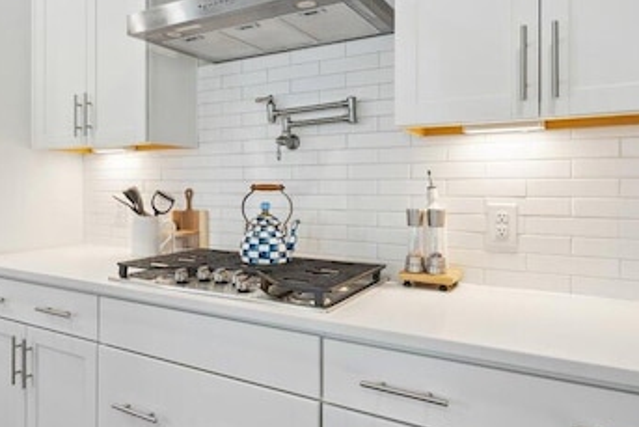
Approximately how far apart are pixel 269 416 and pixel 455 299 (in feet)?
2.13

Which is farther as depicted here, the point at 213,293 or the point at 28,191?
the point at 28,191

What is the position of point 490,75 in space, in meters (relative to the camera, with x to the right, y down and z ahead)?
(0.45, -0.37, 1.54)

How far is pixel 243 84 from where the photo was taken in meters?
2.31

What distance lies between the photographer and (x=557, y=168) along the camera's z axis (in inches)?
71.5

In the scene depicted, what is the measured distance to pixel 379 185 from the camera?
2.08m

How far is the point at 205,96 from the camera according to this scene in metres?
2.40

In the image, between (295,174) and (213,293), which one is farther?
(295,174)

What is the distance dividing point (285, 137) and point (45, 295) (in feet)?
3.67

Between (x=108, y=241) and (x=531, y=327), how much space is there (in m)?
2.05

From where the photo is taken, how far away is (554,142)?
1814 millimetres

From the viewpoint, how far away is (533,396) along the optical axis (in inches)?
48.2

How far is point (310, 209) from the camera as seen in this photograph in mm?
2204

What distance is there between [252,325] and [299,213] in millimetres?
801

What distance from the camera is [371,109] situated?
81.5 inches

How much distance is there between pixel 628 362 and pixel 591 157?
78 cm

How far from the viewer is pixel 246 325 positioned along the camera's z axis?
1.50 metres

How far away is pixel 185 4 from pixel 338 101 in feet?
2.26

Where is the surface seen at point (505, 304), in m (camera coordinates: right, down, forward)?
(0.51, 0.25, 1.66)

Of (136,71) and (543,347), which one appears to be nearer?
(543,347)

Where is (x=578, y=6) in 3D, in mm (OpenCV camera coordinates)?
(627, -519, 1451)

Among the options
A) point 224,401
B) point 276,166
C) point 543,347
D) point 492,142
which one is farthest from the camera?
point 276,166

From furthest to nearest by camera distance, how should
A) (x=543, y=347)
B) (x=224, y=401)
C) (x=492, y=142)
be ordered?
(x=492, y=142) → (x=224, y=401) → (x=543, y=347)
